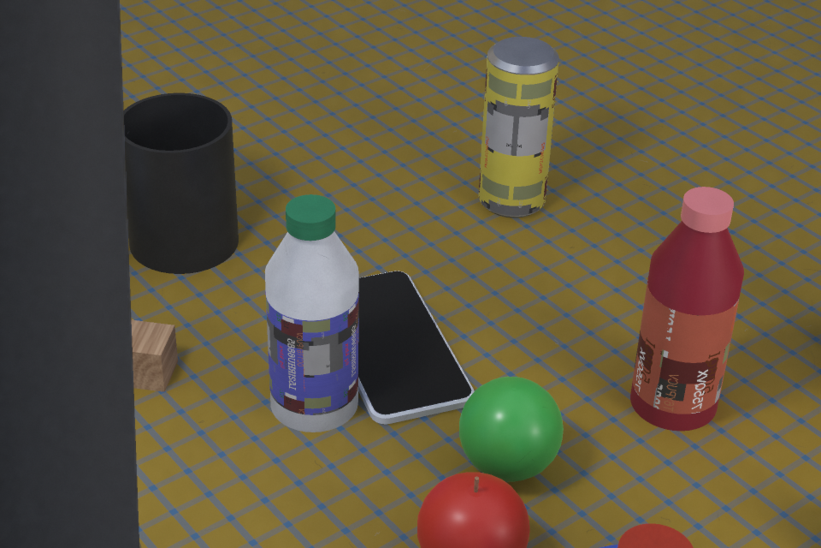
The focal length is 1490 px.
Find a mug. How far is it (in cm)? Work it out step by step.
Pixel: (180, 183)
Edges: (176, 93), (185, 273)
Span in the image = sqrt((185 - 176)**2 + (273 - 93)**2) = 180 px
Real span ~ 13.2 cm
Distance from the camera = focal length * real span / span in the image = 1490 * 13.2 / 180 = 109.3 cm
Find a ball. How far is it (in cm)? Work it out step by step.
Pixel: (510, 428)
Edges: (459, 428), (563, 428)
Span in the image = 563 - 459 = 104 px
Real span ~ 6.3 cm
Distance from the camera = focal length * real span / span in the image = 1490 * 6.3 / 104 = 90.3 cm
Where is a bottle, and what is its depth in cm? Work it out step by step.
Pixel: (312, 320)
Edges: (267, 313), (357, 313)
Span in the image = 357 - 267 = 90 px
Real span ~ 5.6 cm
Distance from the camera = focal length * real span / span in the image = 1490 * 5.6 / 90 = 92.7 cm
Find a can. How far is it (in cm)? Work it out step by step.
Pixel: (517, 126)
Edges: (507, 217), (525, 37)
Span in the image = sqrt((525 - 507)**2 + (217 - 37)**2) = 181 px
Real span ~ 14.0 cm
Distance from the camera = focal length * real span / span in the image = 1490 * 14.0 / 181 = 115.2 cm
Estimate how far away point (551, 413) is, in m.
0.905
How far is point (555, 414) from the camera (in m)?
0.908
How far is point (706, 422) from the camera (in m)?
0.978
